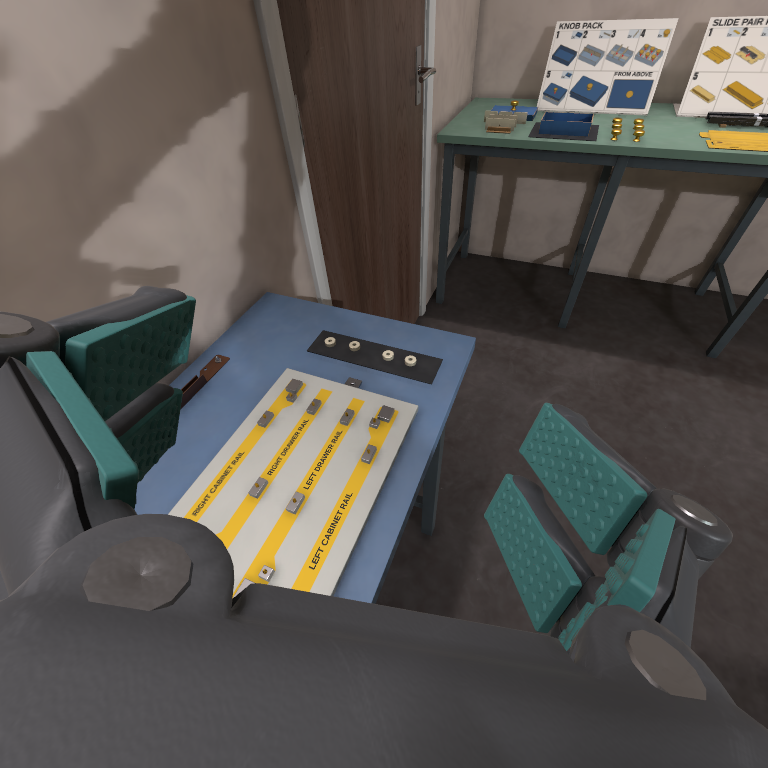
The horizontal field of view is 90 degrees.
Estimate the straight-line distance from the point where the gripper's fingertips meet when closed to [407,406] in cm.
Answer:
44.0

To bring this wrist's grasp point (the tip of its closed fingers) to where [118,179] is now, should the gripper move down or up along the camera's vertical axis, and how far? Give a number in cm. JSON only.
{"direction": "up", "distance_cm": 27.2}

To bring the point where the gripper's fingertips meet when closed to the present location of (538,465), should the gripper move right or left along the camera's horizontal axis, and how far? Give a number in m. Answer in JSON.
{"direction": "right", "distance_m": 0.057}

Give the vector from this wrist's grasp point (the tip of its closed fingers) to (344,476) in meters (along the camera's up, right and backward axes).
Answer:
(-0.106, -0.043, -0.365)

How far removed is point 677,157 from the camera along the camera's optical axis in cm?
125.9

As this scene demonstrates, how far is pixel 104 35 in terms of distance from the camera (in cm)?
43.6

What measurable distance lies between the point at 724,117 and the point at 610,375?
0.977m

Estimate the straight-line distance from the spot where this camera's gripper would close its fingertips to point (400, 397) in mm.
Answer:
467

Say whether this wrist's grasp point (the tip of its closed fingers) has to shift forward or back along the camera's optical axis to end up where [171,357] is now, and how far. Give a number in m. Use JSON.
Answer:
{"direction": "back", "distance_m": 0.025}

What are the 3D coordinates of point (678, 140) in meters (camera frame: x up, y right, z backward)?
(0.822, 0.994, -1.300)

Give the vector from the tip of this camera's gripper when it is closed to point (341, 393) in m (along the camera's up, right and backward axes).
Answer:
(-0.002, -0.057, -0.462)

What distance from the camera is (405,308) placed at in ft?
5.764

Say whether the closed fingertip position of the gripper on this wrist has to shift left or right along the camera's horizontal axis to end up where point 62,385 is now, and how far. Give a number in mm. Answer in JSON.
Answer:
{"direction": "left", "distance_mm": 39}

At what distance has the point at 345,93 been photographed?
899mm

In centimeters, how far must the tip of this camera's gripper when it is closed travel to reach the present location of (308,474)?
39.4

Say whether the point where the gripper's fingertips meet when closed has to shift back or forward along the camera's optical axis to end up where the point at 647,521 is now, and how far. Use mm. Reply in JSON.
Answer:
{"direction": "back", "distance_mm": 44}

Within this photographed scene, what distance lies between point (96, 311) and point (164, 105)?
613mm

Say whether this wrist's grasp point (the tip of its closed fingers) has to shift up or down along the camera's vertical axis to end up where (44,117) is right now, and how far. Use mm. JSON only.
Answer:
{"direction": "up", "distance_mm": 293}

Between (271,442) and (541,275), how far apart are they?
210.6 centimetres

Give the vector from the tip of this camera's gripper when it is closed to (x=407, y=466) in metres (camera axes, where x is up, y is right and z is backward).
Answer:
(-0.097, 0.039, -0.384)
